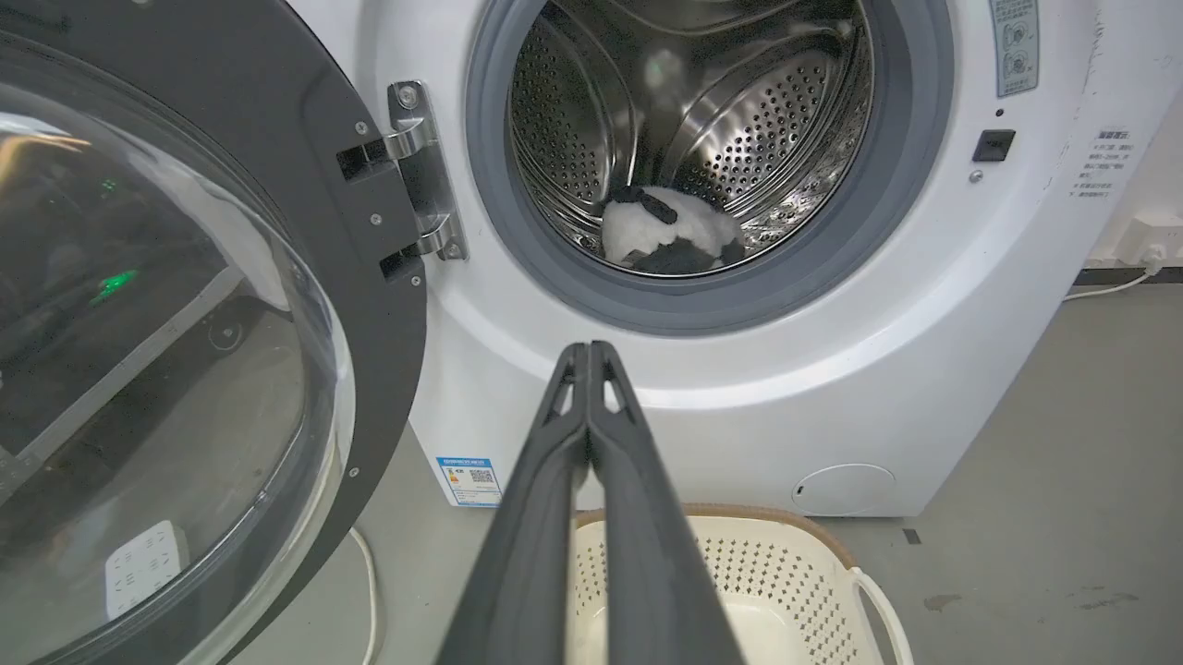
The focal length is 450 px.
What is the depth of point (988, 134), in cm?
30.2
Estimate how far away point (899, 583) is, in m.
0.52
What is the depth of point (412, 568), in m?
0.60
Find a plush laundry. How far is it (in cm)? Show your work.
Position in the image: (665, 235)
Endpoints: (601, 229), (739, 229)
Span in the image = 739 - 601 = 138 px
Actual span: about 17.4 cm
Distance from the camera = focal length * actual span / span in the image = 450 * 17.4 / 138 = 56.7 cm
